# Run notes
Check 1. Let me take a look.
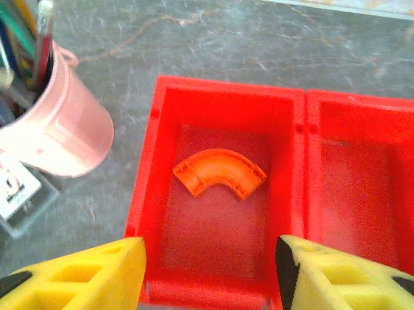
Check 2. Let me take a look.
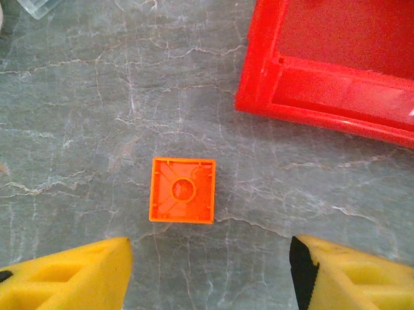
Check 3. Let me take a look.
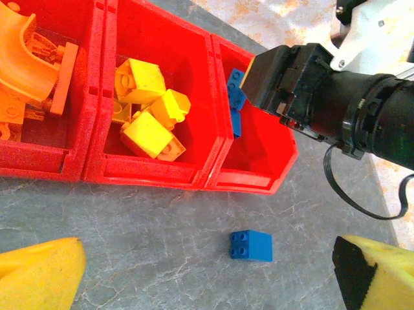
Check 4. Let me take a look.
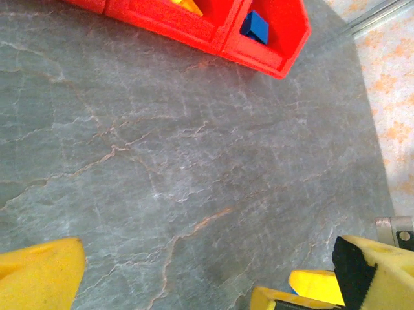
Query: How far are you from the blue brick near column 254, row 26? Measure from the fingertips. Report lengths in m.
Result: 0.310 meters
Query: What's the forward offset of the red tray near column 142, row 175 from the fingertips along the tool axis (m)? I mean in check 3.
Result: 0.135 meters
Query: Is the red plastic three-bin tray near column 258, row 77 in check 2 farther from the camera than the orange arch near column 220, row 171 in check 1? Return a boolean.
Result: False
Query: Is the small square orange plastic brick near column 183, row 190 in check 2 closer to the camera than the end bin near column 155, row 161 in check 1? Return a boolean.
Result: True
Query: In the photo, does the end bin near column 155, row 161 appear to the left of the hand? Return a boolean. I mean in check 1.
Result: True
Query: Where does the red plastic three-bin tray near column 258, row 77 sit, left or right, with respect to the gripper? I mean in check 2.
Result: Right
